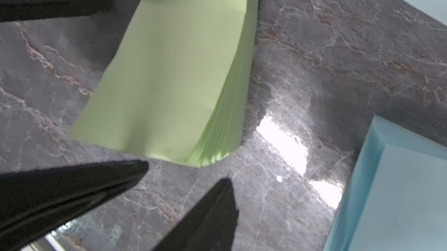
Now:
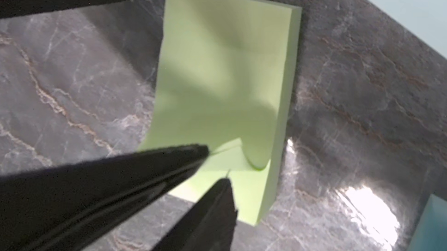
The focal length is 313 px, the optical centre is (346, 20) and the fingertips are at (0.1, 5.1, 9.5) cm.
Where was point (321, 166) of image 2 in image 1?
[280, 98]
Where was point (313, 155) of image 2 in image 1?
[272, 89]
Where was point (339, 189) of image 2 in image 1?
[296, 117]
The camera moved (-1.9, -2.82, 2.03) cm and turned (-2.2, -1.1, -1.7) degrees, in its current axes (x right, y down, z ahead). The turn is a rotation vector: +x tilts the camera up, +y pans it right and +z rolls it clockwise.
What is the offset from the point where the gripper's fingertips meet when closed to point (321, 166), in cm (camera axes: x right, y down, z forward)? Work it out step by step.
Match in image 1: (280, 98)
Lens distortion: small
Without the rotation = (280, 98) rotated by (2.2, 1.1, 1.7) degrees = (285, 83)
Parallax in y = 83 − 166 = -83 px
Pixels from centre = 83 − 20 = 63 px
Depth = (focal length × move down − pixels from centre × move ahead) / parallax = (313 × (-2.82) − 63 × 2.03) / (-83) = (-882.66 − 127.89) / (-83) = -1010.55 / (-83) = 12.2 cm
Right of the camera ≈ -1.0 cm
Down from the camera ≈ 5.3 cm
From the fingertips = (right, down, depth) − fingertips = (-1.0, 5.3, 12.2) − (0.1, 5.1, 9.5) = (-1.1, 0.2, 2.7) cm
Between the fingers? no
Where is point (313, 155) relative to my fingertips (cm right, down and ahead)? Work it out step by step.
Match in image 1: (272, 89)
Lens distortion: small
Without the rotation = (272, 89) rotated by (2.2, 1.1, 1.7) degrees = (277, 74)
Parallax in y = 74 − 155 = -81 px
Pixels from centre = 74 − 20 = 54 px
Depth = (focal length × move down − pixels from centre × move ahead) / parallax = (313 × (-2.82) − 54 × 2.03) / (-81) = (-882.66 − 109.62) / (-81) = -992.28 / (-81) = 12.3 cm
Right of the camera ≈ -1.3 cm
Down from the camera ≈ 5.0 cm
From the fingertips = (right, down, depth) − fingertips = (-1.3, 5.0, 12.3) − (0.1, 5.1, 9.5) = (-1.4, -0.1, 2.8) cm
Between the fingers? no
